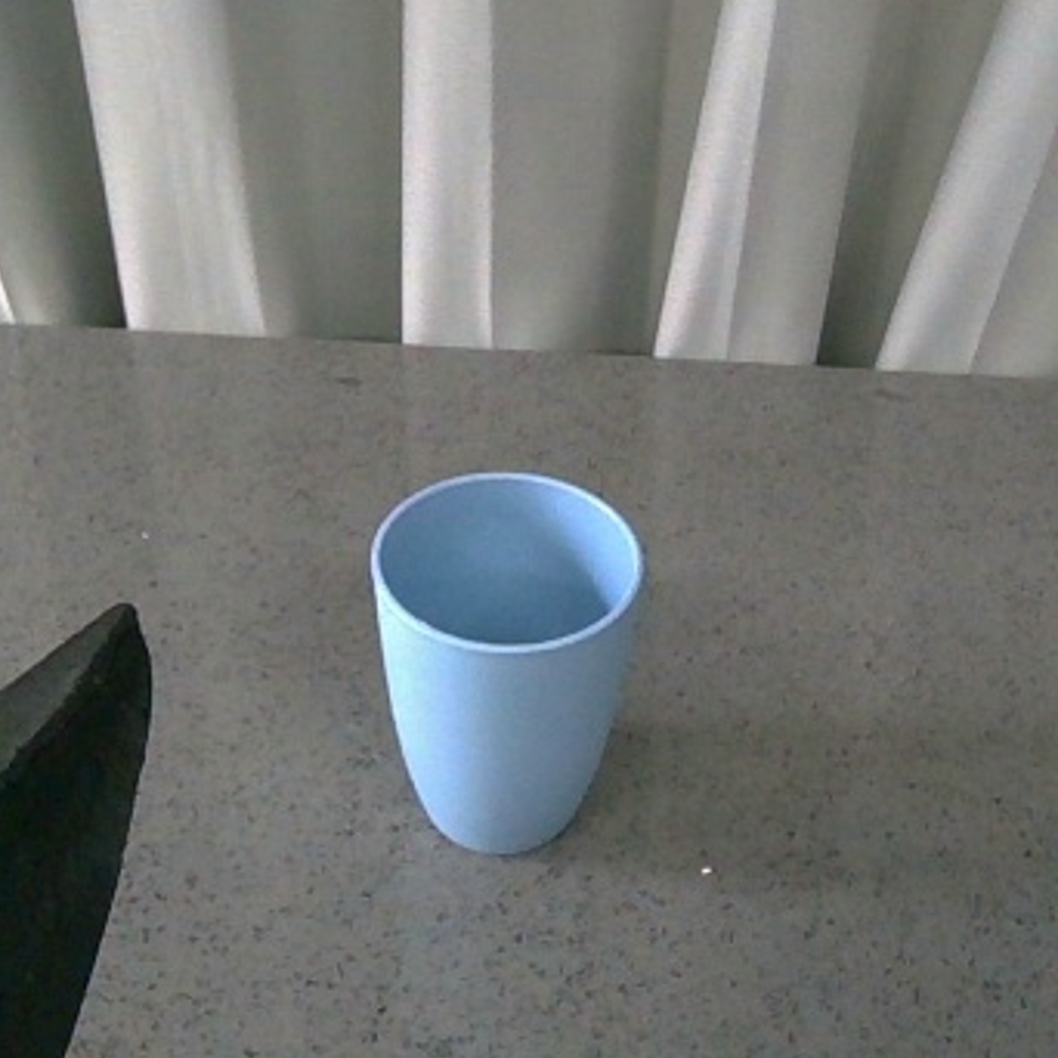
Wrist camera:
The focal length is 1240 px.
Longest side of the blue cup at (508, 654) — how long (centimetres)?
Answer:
12.0
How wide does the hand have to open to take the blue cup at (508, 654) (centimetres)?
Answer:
6.9
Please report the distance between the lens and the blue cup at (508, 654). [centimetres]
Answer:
32.7
